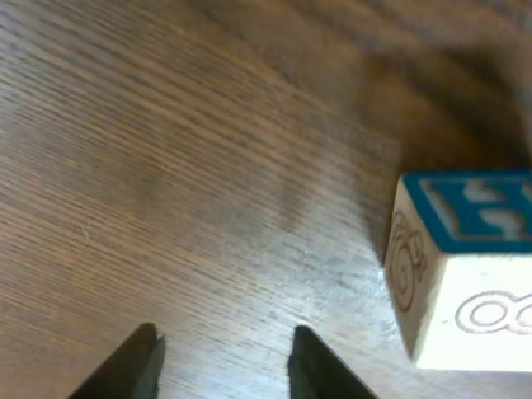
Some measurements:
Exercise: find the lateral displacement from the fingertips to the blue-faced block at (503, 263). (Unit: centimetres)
right 5 cm
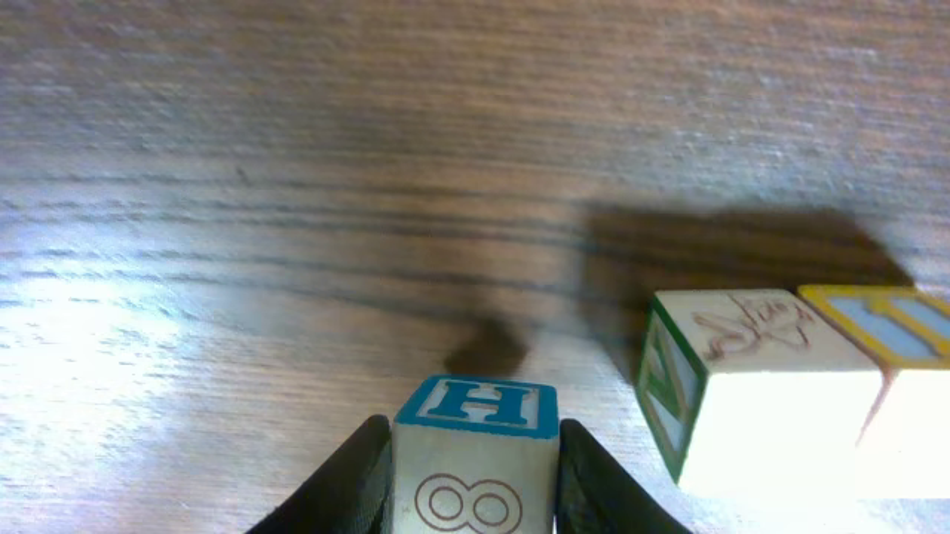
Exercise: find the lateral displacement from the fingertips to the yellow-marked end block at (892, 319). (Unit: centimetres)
right 8 cm
